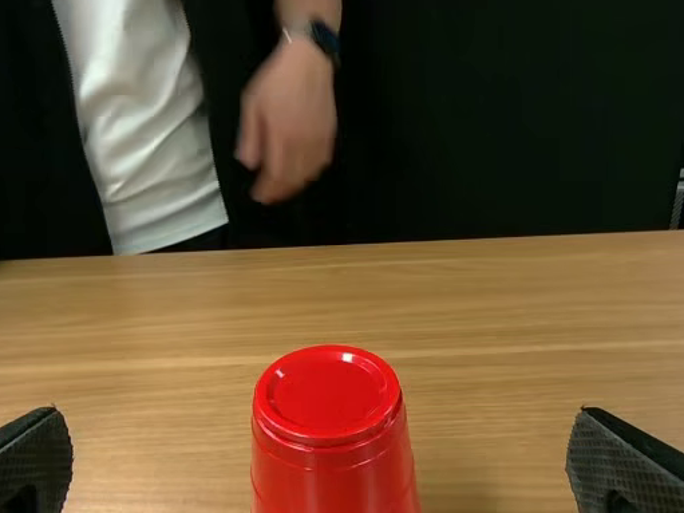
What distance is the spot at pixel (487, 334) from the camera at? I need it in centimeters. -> 45.0
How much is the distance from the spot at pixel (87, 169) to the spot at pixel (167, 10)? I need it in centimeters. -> 21.4
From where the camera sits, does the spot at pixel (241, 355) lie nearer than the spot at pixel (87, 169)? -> Yes
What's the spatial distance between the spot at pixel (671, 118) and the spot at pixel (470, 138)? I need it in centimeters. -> 36.5
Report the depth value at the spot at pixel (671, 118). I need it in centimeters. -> 88.7
